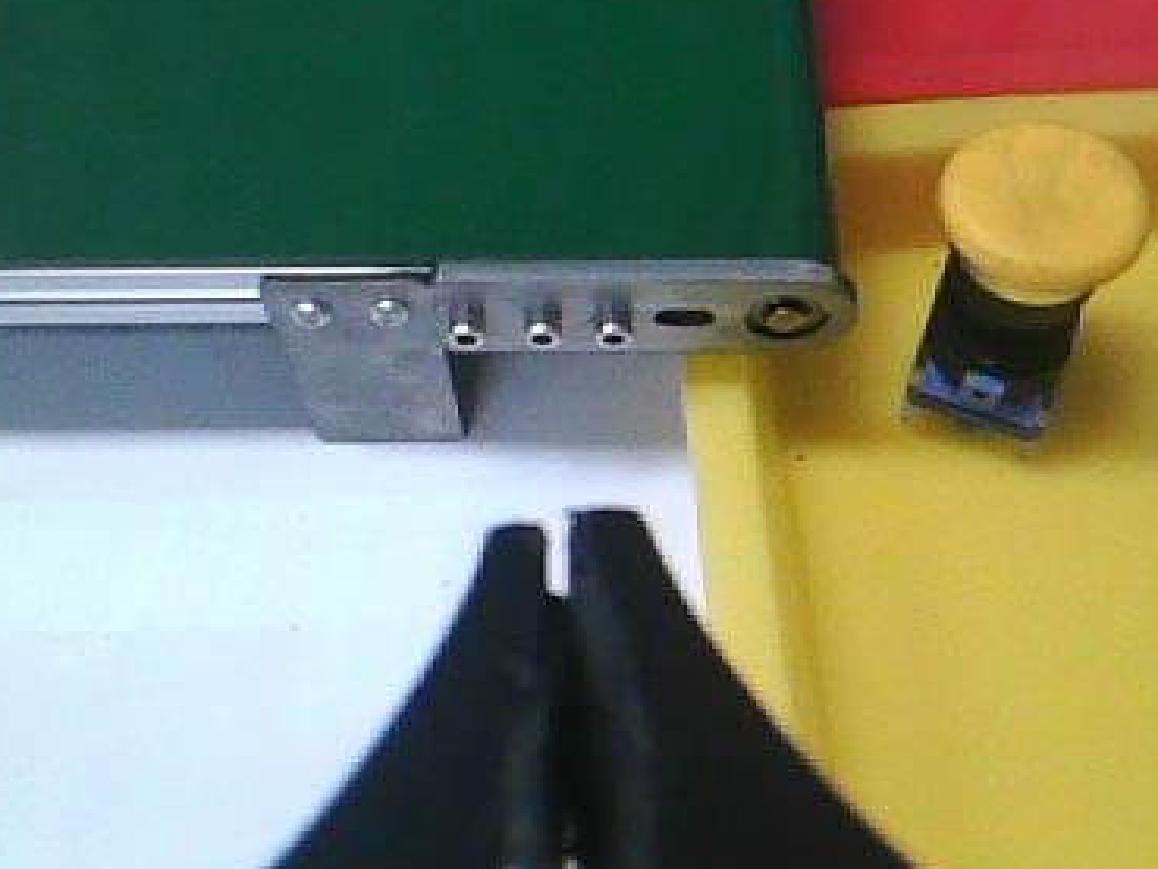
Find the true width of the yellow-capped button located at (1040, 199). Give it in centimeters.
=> 4 centimeters
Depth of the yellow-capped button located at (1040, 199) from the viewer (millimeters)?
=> 290 millimeters
